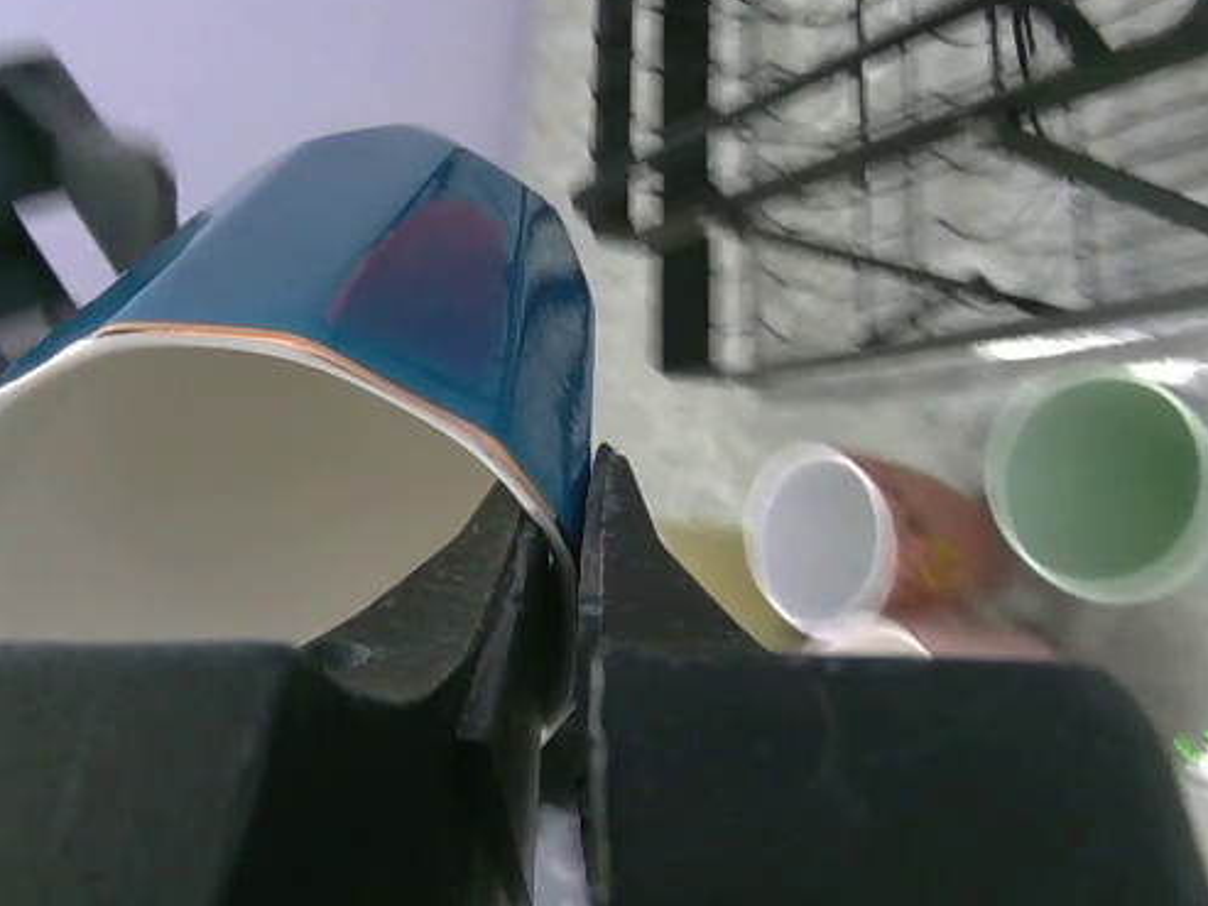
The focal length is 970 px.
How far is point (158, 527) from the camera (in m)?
0.146
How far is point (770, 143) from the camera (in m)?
0.617
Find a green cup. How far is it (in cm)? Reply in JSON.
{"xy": [1121, 481], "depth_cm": 37.1}
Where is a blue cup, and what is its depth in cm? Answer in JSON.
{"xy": [268, 424], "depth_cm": 15.4}
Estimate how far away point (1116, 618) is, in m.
0.417
